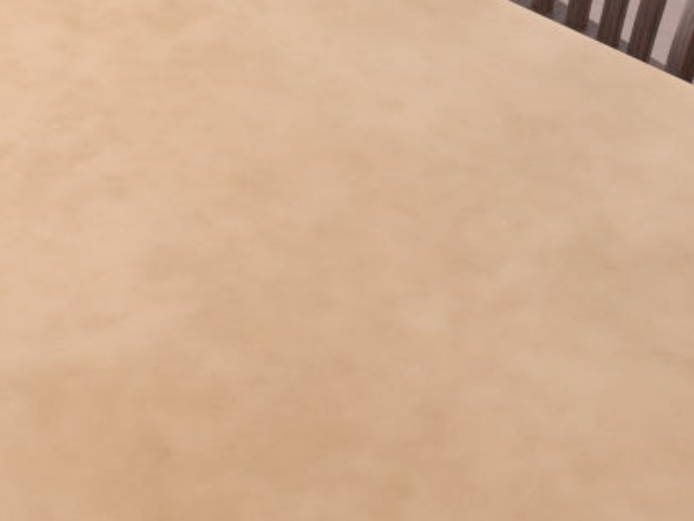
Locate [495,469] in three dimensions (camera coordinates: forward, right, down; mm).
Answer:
(663, 68, 96)

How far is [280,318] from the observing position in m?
0.74

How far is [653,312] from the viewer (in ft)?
2.41

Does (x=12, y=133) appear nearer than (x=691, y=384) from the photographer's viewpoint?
No

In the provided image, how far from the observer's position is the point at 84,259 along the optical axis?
2.53 feet

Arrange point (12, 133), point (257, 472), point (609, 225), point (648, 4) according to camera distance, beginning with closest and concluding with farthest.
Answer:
point (257, 472), point (609, 225), point (12, 133), point (648, 4)

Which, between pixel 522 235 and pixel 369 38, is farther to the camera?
pixel 369 38

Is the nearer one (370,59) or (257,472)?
(257,472)

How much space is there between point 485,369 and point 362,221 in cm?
12

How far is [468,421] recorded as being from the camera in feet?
2.24

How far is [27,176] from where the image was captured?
0.82 metres

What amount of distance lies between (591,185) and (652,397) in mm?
156

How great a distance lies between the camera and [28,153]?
0.84 metres

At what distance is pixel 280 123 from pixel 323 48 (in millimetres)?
79

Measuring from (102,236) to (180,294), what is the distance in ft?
0.21

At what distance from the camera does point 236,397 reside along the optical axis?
2.29ft

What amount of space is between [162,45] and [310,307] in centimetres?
25

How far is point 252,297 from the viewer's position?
75 centimetres

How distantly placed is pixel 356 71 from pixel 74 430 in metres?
0.31

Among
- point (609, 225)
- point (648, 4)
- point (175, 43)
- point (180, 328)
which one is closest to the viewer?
point (180, 328)

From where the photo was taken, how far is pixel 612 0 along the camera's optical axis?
1564mm

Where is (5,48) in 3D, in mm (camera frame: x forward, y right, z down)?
(912, -213, -132)

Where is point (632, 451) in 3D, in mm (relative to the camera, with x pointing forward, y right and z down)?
(669, 132, 88)
